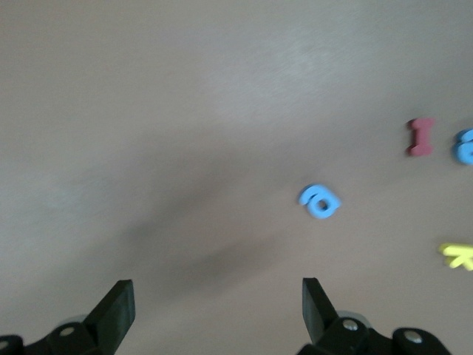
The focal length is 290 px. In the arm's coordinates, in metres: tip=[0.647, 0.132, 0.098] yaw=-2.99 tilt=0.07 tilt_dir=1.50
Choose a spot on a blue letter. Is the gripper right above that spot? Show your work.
Blue letter: pixel (319, 201)
Going straight down, the gripper lands at: (226, 223)
Error right in the picture ~ 0.085 m
Error up in the picture ~ 0.019 m
Picture right, in the arm's axes = (cos(yaw), sin(yaw)) = (cos(-2.99), sin(-2.99)) = (-0.989, -0.151)
Picture up, in the arm's axes = (-sin(yaw), cos(yaw)) = (0.151, -0.989)
Move = error right * picture right + error up * picture up = 0.085 * (-0.989, -0.151) + 0.019 * (0.151, -0.989) = (-0.081, -0.032) m
Goal = tip + move = (0.647, 0.132) + (-0.081, -0.032) = (0.566, 0.100) m
Distance to move = sqrt((-0.081)**2 + (-0.032)**2) = 0.087 m
Lined up (within 0.02 m)? 0.087 >= 0.02, so no
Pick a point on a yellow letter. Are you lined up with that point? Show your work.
Yellow letter: pixel (458, 255)
Going straight down, the gripper lands at: (226, 223)
Error right in the picture ~ 0.217 m
Error up in the picture ~ -0.033 m
Picture right, in the arm's axes = (cos(yaw), sin(yaw)) = (cos(-2.99), sin(-2.99)) = (-0.989, -0.151)
Picture up, in the arm's axes = (-sin(yaw), cos(yaw)) = (0.151, -0.989)
Move = error right * picture right + error up * picture up = 0.217 * (-0.989, -0.151) + (-0.033) * (0.151, -0.989) = (-0.220, 0.000) m
Goal = tip + move = (0.647, 0.132) + (-0.220, 0.000) = (0.427, 0.132) m
Distance to move = sqrt((-0.220)**2 + 0.000**2) = 0.220 m
Lined up (within 0.02 m)? 0.220 >= 0.02, so no
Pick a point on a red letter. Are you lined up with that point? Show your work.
Red letter: pixel (421, 136)
Going straight down, the gripper lands at: (226, 223)
Error right in the picture ~ 0.170 m
Error up in the picture ~ 0.078 m
Picture right, in the arm's axes = (cos(yaw), sin(yaw)) = (cos(-2.99), sin(-2.99)) = (-0.989, -0.151)
Picture up, in the arm's axes = (-sin(yaw), cos(yaw)) = (0.151, -0.989)
Move = error right * picture right + error up * picture up = 0.170 * (-0.989, -0.151) + 0.078 * (0.151, -0.989) = (-0.156, -0.103) m
Goal = tip + move = (0.647, 0.132) + (-0.156, -0.103) = (0.491, 0.029) m
Distance to move = sqrt((-0.156)**2 + (-0.103)**2) = 0.187 m
Lined up (within 0.02 m)? 0.187 >= 0.02, so no
